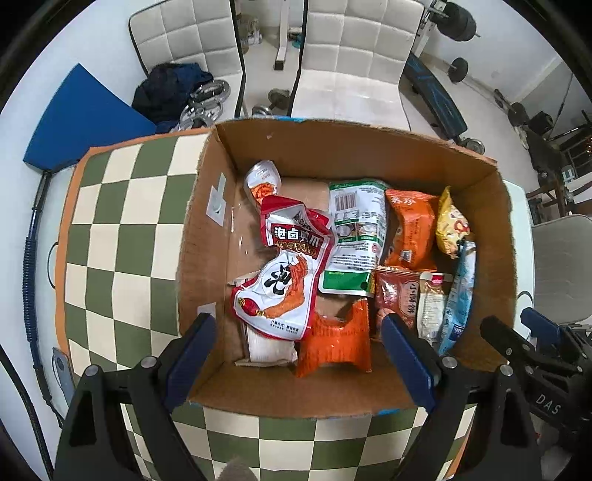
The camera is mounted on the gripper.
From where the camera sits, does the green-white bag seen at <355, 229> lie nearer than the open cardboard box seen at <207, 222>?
No.
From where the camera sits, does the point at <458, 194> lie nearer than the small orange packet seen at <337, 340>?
No.
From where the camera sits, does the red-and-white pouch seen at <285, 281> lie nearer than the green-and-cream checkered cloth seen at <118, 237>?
Yes.
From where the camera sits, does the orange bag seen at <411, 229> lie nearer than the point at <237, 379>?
No.
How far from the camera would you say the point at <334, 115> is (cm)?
61.8
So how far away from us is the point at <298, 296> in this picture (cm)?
22.3
